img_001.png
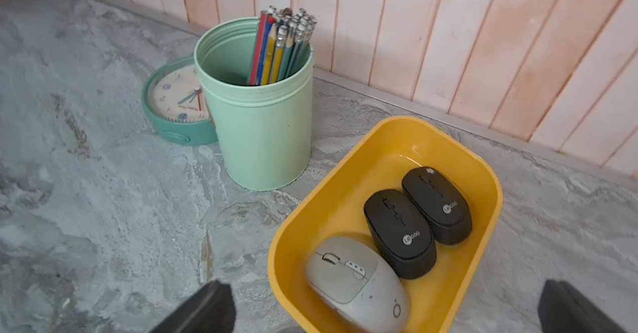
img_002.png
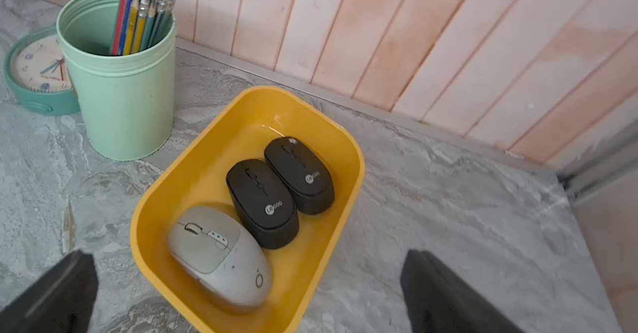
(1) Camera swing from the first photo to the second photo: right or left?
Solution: right
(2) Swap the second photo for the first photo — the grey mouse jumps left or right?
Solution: right
